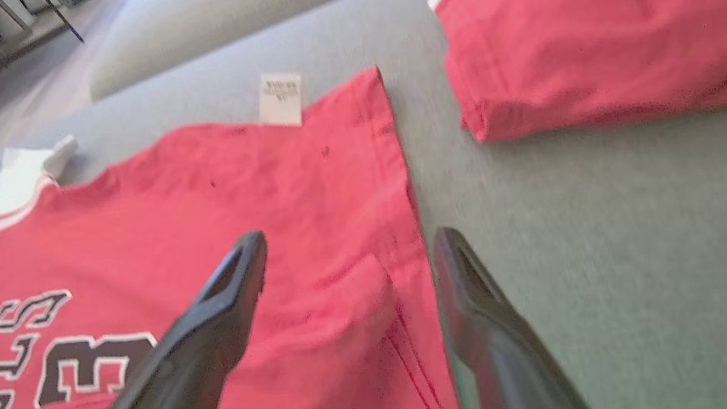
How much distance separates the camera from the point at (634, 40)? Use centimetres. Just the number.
17.6
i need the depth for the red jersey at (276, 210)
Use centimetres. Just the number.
22.4
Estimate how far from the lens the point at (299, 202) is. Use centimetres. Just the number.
22.3
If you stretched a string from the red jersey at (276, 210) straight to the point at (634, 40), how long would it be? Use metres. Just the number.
0.181
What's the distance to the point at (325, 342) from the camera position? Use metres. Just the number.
0.150
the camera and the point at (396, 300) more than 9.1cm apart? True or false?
True.
